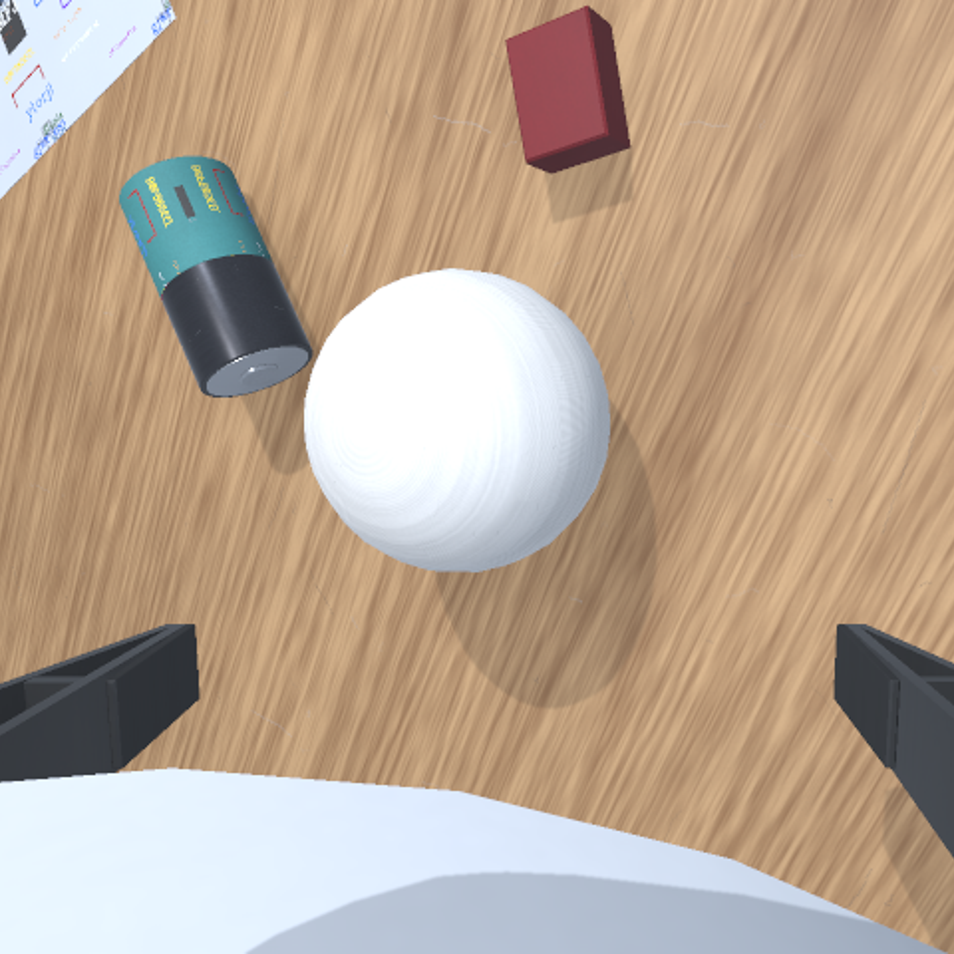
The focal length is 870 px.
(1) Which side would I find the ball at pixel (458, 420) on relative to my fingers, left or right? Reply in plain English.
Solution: The ball at pixel (458, 420)? left.
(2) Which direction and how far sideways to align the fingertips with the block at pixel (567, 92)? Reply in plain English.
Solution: Close to 0.008 meters right.
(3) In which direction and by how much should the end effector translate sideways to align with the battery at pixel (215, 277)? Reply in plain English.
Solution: Estimate: 0.089 meters left.
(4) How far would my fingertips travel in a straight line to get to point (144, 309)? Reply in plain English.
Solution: The gap is 0.221 meters.
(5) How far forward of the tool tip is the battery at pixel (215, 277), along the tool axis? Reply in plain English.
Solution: Looks like 0.104 meters.
